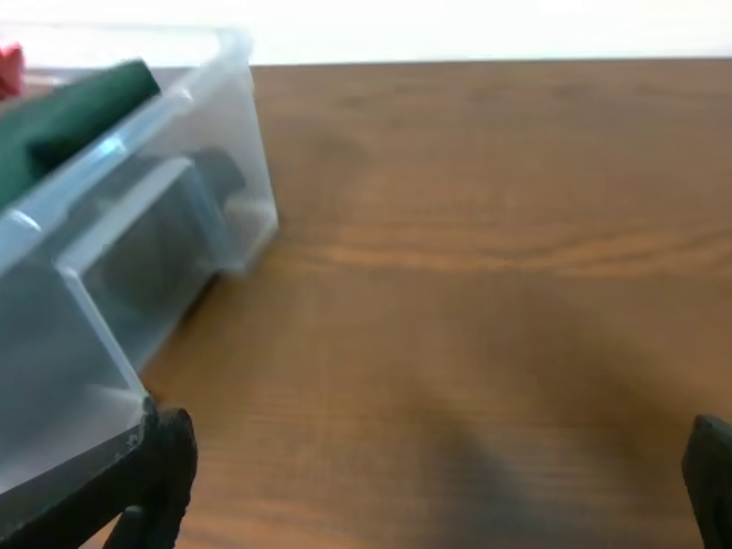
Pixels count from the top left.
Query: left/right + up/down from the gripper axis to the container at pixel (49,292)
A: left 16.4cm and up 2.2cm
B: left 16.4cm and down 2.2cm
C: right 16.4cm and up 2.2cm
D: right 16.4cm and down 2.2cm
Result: B
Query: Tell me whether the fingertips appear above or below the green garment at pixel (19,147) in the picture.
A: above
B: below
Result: B
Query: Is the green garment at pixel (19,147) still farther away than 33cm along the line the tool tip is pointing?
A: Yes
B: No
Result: B
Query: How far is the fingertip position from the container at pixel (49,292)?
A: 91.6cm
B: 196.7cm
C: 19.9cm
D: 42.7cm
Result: C
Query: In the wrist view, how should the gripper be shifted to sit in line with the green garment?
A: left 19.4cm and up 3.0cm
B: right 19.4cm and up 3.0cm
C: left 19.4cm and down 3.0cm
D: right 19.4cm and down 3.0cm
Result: A
